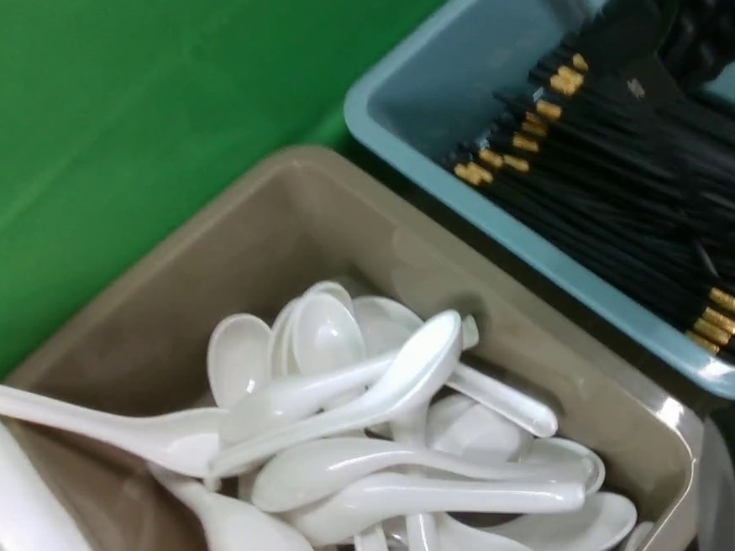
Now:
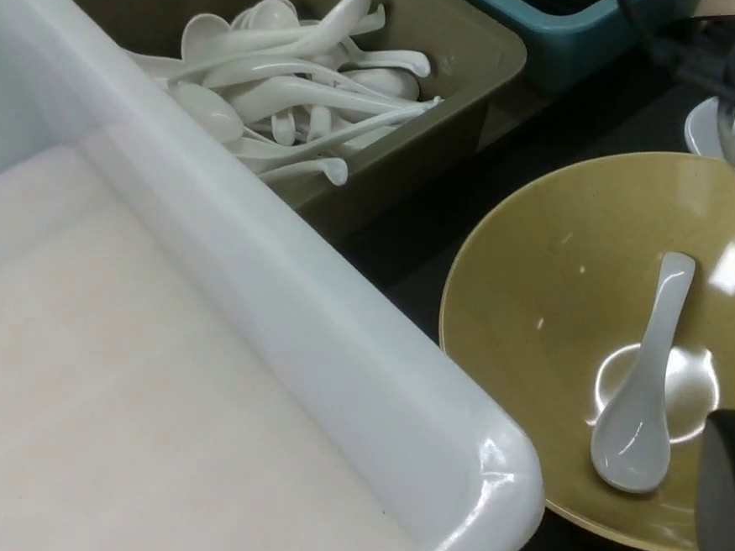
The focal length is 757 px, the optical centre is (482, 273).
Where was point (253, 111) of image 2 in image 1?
[327, 532]
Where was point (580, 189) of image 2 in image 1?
out of view
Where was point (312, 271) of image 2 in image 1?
out of view
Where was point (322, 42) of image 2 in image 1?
[406, 407]
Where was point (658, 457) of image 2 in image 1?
out of view
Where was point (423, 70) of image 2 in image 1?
[547, 428]
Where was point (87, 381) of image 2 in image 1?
out of view
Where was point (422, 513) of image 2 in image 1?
out of view
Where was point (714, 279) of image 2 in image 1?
out of view
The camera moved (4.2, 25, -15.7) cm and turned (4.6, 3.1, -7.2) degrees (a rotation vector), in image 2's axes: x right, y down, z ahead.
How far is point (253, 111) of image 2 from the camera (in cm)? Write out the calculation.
Same point in image 1: (327, 532)
Lens distortion: small
With the camera's turn undone = (327, 532) rotated by (-4.6, -3.1, 7.2) degrees = (242, 581)
Parallax in y = 581 - 111 = 470 px
Pixels from centre = 581 - 273 = 308 px
Depth = (focal length * move down - pixels from centre * move ahead) / parallax = (757 * 25 - 308 * (-15.7)) / 470 = (18925 - (-4835.6)) / 470 = 23760.6 / 470 = 50.6 cm
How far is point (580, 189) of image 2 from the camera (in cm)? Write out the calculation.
Same point in image 1: out of view, so can't triangulate
Depth: about 41.5 cm
